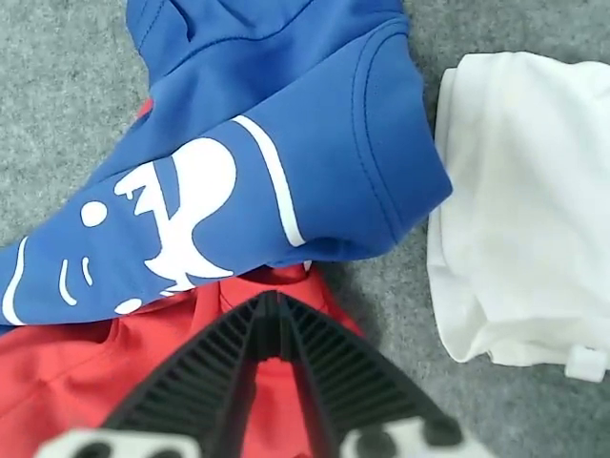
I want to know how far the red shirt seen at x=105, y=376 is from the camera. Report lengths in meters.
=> Approximately 0.175 m
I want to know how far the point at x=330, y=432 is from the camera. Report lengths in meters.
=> Approximately 0.076 m
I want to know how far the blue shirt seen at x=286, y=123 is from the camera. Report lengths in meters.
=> Approximately 0.154 m
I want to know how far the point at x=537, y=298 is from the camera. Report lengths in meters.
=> Approximately 0.176 m
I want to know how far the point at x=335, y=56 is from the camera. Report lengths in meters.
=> Approximately 0.159 m
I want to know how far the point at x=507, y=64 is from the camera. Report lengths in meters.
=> Approximately 0.174 m
